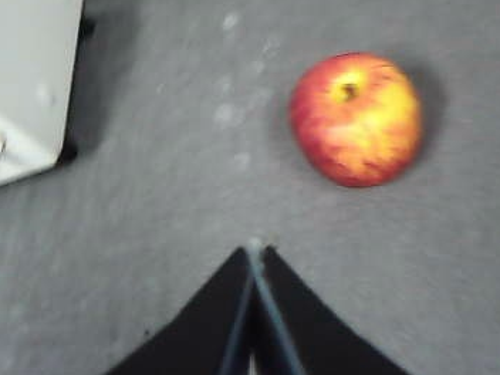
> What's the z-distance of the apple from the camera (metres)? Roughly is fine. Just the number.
0.35
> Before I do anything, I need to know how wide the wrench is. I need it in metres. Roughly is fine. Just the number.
No wrench in this image.
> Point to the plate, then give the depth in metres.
No plate visible.
